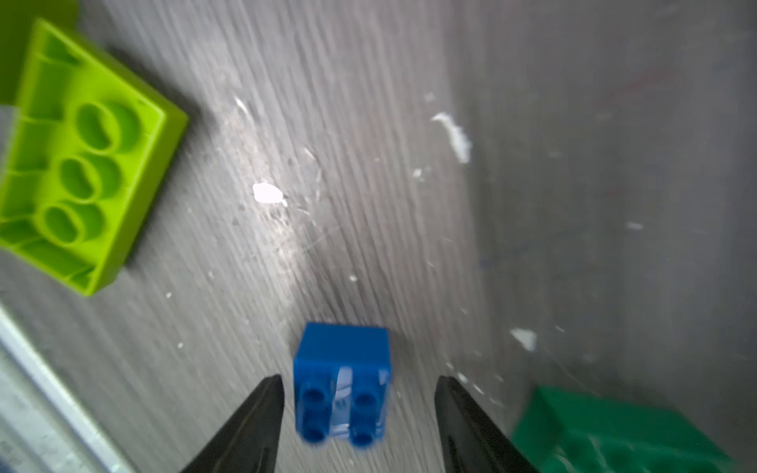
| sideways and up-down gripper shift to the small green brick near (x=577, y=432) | Right by 2.9 in / down by 0.4 in |
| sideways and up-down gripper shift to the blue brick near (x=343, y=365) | Left by 0.3 in / up by 0.6 in |
